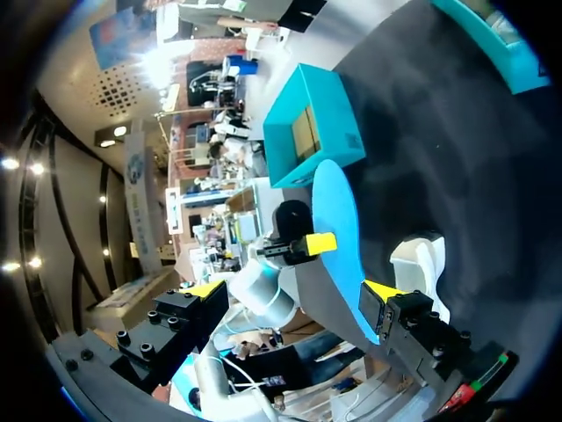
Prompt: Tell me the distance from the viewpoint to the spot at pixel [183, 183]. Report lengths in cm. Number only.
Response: 558.0

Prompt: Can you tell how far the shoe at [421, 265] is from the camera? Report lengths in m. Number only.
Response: 0.246

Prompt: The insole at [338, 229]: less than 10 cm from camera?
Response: No.

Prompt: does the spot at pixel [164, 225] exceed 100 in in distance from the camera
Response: Yes.

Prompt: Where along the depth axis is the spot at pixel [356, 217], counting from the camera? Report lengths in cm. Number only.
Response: 18.9

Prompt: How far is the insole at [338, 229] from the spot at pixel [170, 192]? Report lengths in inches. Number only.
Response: 267.1

